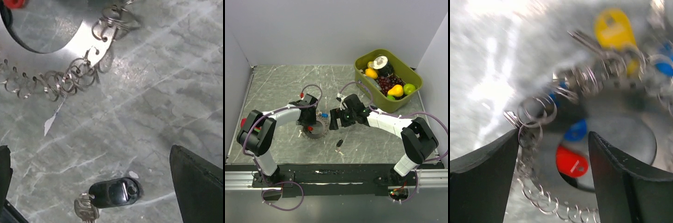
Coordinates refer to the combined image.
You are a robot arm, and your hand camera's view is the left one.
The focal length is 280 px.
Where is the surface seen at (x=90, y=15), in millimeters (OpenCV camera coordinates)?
(-16, -72, 209)

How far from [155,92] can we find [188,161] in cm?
8.7

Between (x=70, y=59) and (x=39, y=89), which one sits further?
(x=39, y=89)

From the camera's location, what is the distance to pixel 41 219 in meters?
0.28

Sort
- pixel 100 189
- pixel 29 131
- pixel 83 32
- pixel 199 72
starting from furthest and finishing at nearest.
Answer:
1. pixel 29 131
2. pixel 100 189
3. pixel 83 32
4. pixel 199 72

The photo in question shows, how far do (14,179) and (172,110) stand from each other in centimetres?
18.5

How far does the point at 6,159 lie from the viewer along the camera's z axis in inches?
5.54

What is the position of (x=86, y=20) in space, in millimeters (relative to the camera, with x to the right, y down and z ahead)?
(-19, -68, 211)

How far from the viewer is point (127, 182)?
0.740 ft

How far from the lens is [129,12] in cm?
19.6

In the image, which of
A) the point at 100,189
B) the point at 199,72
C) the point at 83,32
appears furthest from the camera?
the point at 100,189

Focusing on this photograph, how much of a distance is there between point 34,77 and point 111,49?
0.08 metres

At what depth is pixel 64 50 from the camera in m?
0.23

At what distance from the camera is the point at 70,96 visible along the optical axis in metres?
0.23

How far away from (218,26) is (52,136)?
0.527ft

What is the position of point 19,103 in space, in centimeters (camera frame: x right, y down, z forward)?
(-8.7, -0.8, 25.9)

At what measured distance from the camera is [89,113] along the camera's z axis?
9.00 inches

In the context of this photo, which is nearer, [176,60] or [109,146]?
[176,60]

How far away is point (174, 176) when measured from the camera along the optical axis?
145 millimetres

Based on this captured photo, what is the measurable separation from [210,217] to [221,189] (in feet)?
0.05

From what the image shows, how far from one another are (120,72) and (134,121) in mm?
38

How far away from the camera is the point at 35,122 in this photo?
25.6cm
